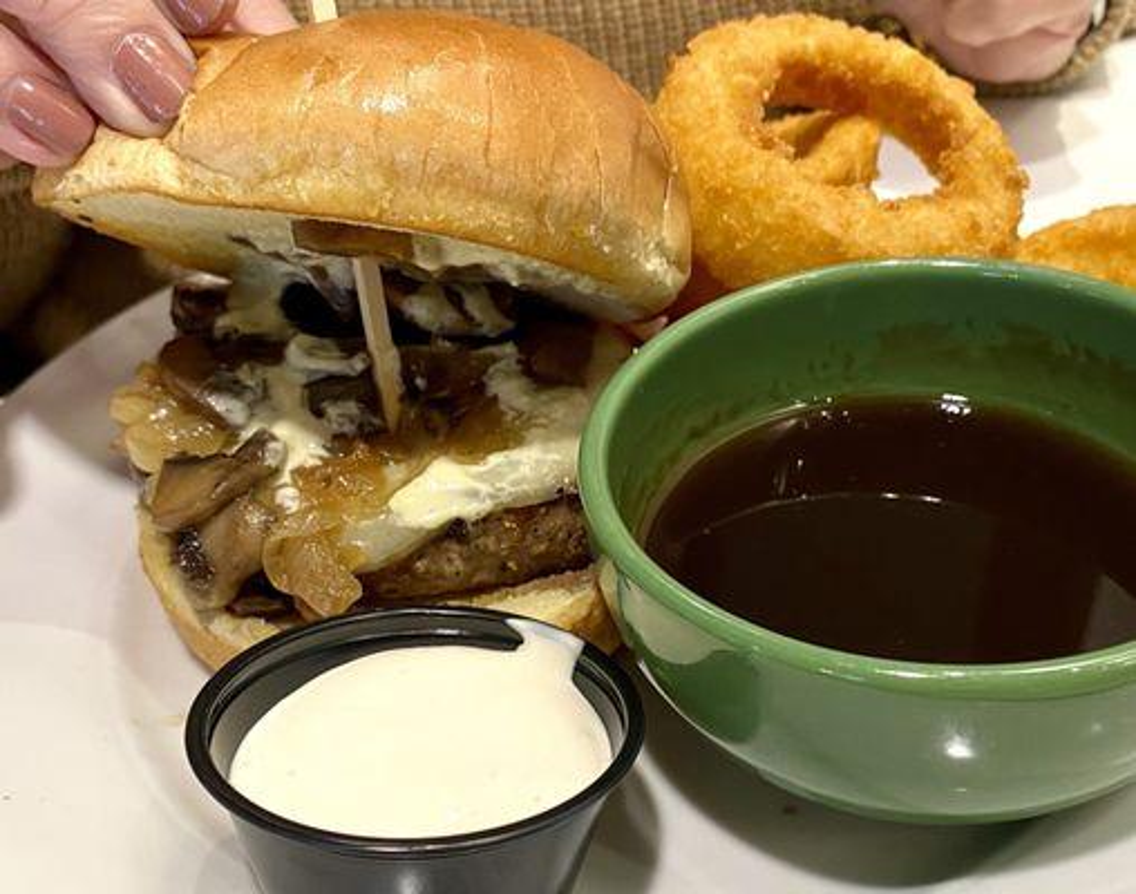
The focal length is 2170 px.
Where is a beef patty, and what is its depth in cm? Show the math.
Position in the image: (488, 553)
Edges: (363, 588), (582, 528)
Span in pixels = √((582 − 363)² + (588 − 528)²) = 227 px
Physical span ≈ 3.7 cm
Depth = focal length × physical span ÷ span in pixels = 2170 × 3.7 ÷ 227 = 35.4 cm
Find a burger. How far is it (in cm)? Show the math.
Position in the image: (468, 307)
Edges: (218, 664), (481, 21)
Span in pixels = √((481 − 218)² + (664 − 21)²) = 695 px
Physical span ≈ 11.1 cm
Depth = focal length × physical span ÷ span in pixels = 2170 × 11.1 ÷ 695 = 34.7 cm
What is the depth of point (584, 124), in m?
0.33
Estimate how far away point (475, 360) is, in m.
0.37
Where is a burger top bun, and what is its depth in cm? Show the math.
Position in the image: (405, 164)
Edges: (43, 173), (678, 177)
Span in pixels = √((678 − 43)² + (177 − 173)²) = 635 px
Physical span ≈ 9.4 cm
Depth = focal length × physical span ÷ span in pixels = 2170 × 9.4 ÷ 635 = 32.1 cm
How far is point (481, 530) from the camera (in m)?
0.35
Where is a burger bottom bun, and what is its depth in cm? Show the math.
Position in the image: (249, 631)
Edges: (159, 595), (607, 609)
Span in pixels = √((607 − 159)² + (609 − 595)²) = 448 px
Physical span ≈ 7.2 cm
Depth = focal length × physical span ÷ span in pixels = 2170 × 7.2 ÷ 448 = 34.9 cm
